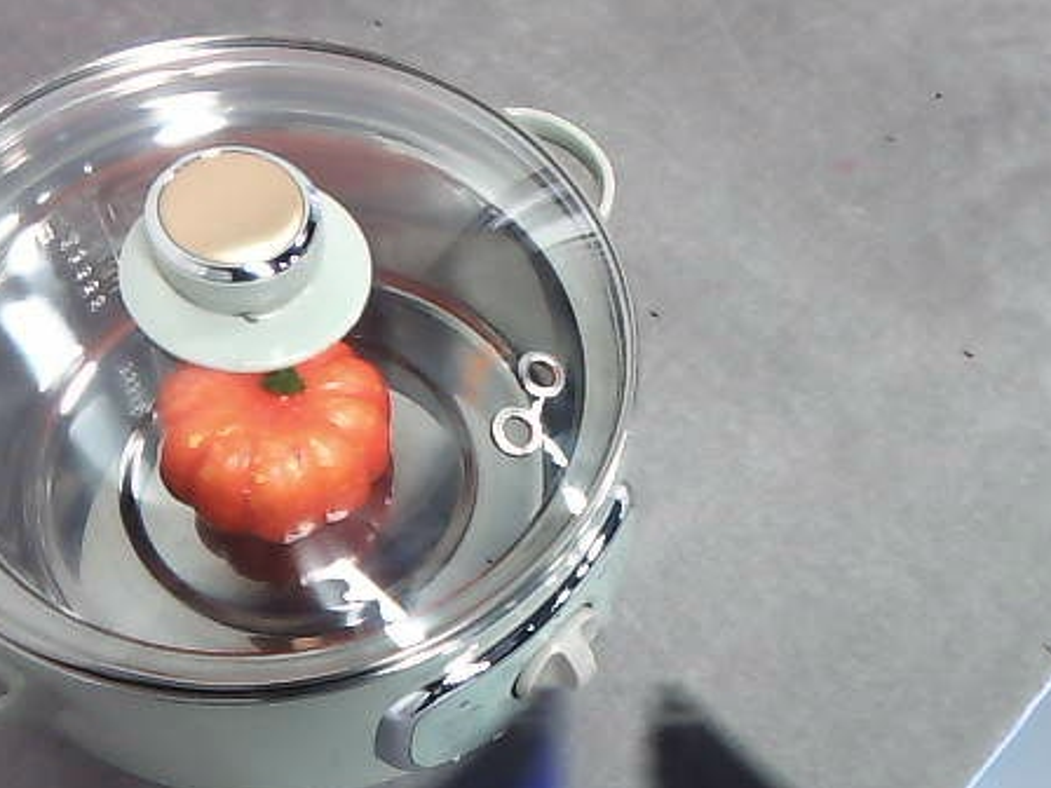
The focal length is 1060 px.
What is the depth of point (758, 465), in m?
0.508
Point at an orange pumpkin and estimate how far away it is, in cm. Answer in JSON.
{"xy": [273, 439], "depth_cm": 36.4}
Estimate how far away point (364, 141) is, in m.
0.399
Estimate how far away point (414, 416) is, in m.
0.482
